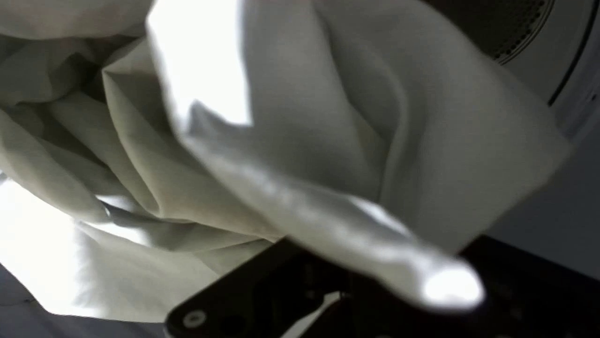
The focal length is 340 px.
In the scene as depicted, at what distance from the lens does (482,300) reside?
0.082 m

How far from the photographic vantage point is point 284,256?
0.109 meters

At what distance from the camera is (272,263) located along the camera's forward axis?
0.105m

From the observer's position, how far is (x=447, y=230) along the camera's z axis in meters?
0.115

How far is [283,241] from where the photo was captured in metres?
0.118

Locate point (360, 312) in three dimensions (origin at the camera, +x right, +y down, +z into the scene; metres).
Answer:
(0.013, 0.032, 0.078)

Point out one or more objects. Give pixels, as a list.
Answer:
- panel [506,24]

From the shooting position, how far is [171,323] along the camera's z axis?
8.1 cm

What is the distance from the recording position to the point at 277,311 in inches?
4.07

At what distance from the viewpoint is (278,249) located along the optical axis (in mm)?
113
